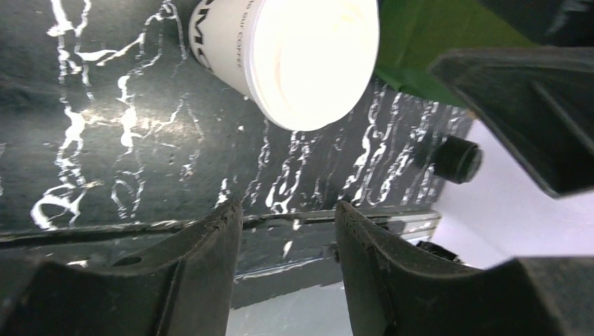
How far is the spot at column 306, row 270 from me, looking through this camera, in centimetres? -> around 46.0 centimetres
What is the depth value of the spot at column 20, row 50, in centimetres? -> around 17.0 centimetres
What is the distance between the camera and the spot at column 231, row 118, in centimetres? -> around 27.8 centimetres
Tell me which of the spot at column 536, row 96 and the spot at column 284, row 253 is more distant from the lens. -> the spot at column 284, row 253
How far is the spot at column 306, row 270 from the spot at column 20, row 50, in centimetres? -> around 40.4 centimetres
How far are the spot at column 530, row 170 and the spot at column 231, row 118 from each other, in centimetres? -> around 22.2 centimetres
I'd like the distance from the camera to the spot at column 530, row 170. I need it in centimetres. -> around 13.1 centimetres
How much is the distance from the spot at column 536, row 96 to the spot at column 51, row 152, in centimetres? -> around 26.8 centimetres
